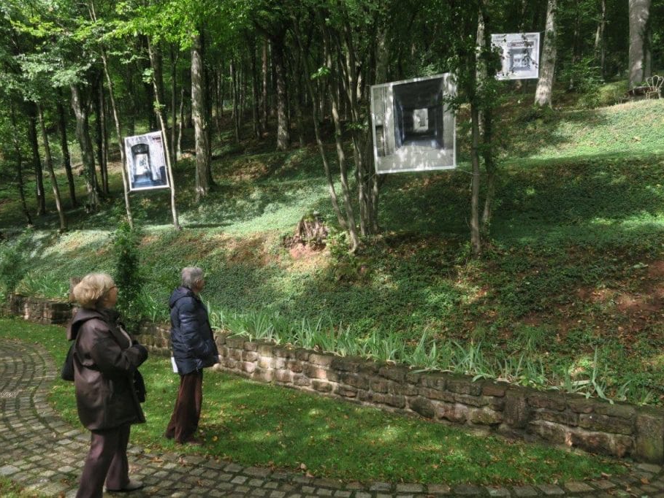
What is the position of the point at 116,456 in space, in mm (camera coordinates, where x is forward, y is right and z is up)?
(3421, -1689, -1629)

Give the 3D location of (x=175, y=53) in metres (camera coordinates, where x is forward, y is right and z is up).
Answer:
(18.73, -6.70, 8.37)

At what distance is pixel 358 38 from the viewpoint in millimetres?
8696

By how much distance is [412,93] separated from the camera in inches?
305

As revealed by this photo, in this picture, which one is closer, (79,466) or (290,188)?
(79,466)

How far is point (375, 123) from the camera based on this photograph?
8145 millimetres

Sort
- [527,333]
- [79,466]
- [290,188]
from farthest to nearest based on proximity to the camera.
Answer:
[290,188] > [527,333] > [79,466]

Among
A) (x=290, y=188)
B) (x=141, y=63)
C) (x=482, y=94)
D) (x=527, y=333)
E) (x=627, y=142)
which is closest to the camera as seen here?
(x=527, y=333)

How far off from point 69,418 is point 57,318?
6.22 metres

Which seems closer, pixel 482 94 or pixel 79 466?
pixel 79 466

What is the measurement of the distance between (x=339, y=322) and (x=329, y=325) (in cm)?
21

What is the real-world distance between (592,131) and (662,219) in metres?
6.55

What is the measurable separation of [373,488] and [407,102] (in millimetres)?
6338

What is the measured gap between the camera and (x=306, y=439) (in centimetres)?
435

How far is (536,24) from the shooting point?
24.8 meters

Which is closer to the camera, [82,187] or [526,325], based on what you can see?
[526,325]

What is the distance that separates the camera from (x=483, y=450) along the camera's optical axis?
4.14 metres

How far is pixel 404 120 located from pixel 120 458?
21.8 feet

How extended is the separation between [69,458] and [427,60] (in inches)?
364

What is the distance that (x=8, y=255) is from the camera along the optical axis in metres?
10.4

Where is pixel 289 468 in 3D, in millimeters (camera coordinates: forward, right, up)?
(3876, -375, -1938)

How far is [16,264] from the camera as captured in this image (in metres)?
10.6

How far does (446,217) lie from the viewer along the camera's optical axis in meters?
9.85
